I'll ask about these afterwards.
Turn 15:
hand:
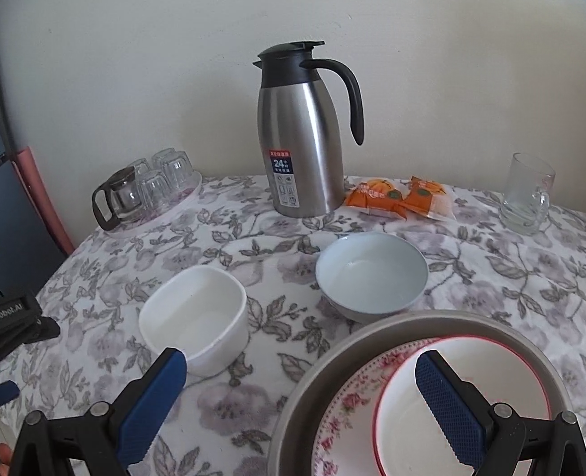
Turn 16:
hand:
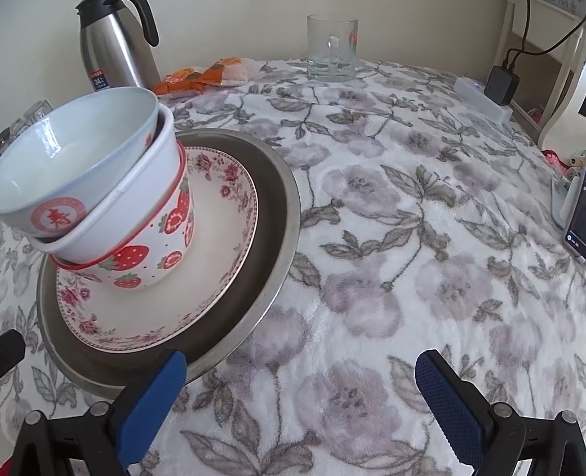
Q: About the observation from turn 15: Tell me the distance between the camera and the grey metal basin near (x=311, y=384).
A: 17.7 cm
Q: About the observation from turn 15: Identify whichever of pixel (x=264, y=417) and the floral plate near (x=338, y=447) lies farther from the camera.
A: Pixel (x=264, y=417)
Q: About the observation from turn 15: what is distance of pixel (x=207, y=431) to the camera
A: 20.1 cm
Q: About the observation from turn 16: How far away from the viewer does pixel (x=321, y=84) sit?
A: 39.9 cm
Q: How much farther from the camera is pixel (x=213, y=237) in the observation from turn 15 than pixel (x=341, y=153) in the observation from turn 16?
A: 15.6 cm
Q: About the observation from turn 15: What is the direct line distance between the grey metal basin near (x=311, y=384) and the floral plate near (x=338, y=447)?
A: 5.1 cm
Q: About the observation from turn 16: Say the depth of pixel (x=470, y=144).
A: 30.6 cm
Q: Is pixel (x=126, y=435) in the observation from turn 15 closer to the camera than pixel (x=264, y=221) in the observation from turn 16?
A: Yes
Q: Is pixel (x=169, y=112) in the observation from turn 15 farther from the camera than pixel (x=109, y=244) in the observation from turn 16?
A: Yes
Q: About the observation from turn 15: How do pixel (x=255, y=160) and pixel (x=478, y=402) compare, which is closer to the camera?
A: Pixel (x=478, y=402)
